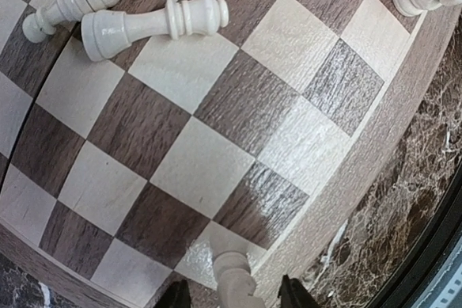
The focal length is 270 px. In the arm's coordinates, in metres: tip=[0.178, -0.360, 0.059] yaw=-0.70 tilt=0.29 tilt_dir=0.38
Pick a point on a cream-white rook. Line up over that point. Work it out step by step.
Cream-white rook: at (240, 298)
Spot straight below the gripper: (235, 292)
Offset right in the image ≈ 0.000 m
Offset up in the image ≈ 0.003 m
Image right, in the arm's axes = (cos(yaw), sin(yaw)) = (cos(-0.70), sin(-0.70)) = (0.765, -0.644)
Image up, in the arm's axes = (-sin(yaw), cos(yaw)) = (0.644, 0.765)
Move = offset right * image right + offset up * image up = 0.000 * (0.765, -0.644) + 0.003 * (0.644, 0.765) = (0.002, 0.002) m
Goal = tip + move = (0.178, -0.360) + (0.002, 0.002) = (0.180, -0.358) m
Length of the move = sqrt(0.002^2 + 0.002^2) = 0.003 m
Lined up before moving (within 0.02 m)? 0.003 < 0.02, so yes
